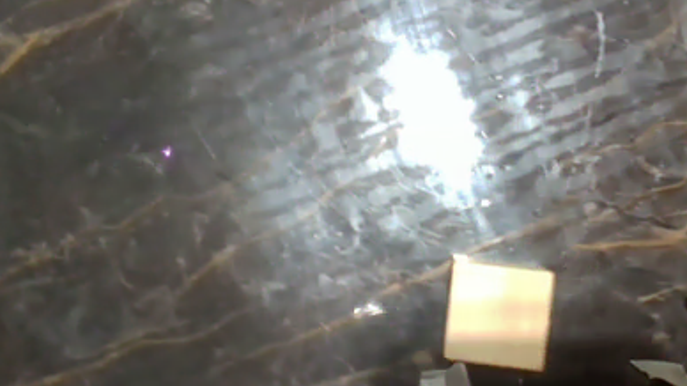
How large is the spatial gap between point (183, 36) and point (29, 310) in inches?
4.16

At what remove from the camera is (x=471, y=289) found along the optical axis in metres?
0.235

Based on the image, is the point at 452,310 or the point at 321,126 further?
the point at 321,126

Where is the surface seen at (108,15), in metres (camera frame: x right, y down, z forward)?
(-0.079, -0.060, 0.283)

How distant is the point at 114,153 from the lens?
11.00 inches

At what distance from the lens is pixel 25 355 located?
0.911 ft

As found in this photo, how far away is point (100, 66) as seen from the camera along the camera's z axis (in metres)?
0.282

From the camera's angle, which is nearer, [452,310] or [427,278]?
[452,310]

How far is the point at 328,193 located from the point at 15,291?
0.110 m

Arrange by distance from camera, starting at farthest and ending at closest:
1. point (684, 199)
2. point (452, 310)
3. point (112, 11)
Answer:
point (112, 11)
point (684, 199)
point (452, 310)

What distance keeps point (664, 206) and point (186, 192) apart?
16.1cm

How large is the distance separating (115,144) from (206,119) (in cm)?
3.2

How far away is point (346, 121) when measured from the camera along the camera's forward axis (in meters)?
0.273

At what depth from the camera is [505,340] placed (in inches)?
9.19

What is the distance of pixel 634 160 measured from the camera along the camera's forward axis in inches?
10.36

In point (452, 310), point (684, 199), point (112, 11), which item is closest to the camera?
point (452, 310)

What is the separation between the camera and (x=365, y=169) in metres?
0.271

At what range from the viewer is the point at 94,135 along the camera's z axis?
0.920ft

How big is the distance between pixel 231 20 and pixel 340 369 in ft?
0.407

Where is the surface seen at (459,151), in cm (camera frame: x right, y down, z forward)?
(3.9, -1.4, 26.9)

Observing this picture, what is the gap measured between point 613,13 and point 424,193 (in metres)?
0.089

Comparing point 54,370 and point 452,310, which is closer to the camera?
point 452,310

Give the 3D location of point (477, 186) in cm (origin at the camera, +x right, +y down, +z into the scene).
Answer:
(4.5, -0.2, 26.7)
